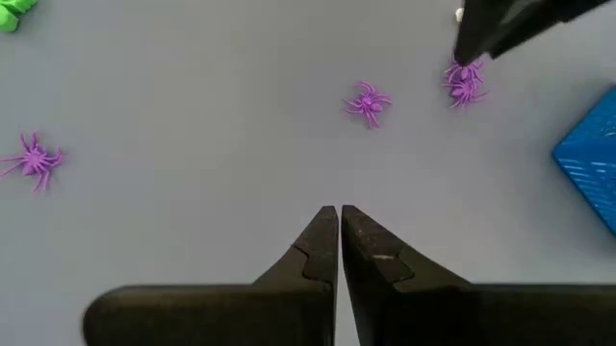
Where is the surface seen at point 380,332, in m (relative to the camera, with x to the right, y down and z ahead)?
(0.016, 0.034, 0.066)

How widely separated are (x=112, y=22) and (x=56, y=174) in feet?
0.314

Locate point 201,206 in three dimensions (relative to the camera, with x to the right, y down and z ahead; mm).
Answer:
(-66, 21, 195)

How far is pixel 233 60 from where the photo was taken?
0.198m

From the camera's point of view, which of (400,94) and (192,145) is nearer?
(192,145)

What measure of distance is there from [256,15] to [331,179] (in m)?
0.117

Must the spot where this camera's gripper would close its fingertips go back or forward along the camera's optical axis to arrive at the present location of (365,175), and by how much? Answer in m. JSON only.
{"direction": "forward", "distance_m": 0.105}

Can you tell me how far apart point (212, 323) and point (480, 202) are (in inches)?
9.48

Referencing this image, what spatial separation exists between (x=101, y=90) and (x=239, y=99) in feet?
0.264

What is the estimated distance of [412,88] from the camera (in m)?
0.220

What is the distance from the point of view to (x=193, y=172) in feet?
0.637

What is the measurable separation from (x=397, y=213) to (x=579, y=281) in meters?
0.169

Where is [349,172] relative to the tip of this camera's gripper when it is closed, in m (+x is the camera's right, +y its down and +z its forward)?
(0.018, -0.019, 0.103)

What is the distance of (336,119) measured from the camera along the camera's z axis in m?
0.210

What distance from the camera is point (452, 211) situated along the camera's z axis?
0.745 ft

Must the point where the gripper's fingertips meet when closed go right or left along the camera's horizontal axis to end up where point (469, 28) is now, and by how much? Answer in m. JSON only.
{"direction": "right", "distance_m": 0.070}

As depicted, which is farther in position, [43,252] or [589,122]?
[589,122]

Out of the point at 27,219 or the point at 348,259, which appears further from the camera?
the point at 27,219

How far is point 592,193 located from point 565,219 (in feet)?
0.087

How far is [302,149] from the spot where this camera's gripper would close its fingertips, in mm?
104

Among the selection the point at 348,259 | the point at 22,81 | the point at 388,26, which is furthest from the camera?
the point at 388,26

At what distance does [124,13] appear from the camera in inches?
7.33

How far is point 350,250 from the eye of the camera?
0.087 meters

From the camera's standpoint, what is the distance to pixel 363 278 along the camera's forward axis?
77 millimetres

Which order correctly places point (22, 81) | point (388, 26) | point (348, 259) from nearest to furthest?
1. point (348, 259)
2. point (22, 81)
3. point (388, 26)

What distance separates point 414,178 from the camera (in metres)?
0.221

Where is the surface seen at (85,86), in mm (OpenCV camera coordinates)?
(-131, -51, 183)
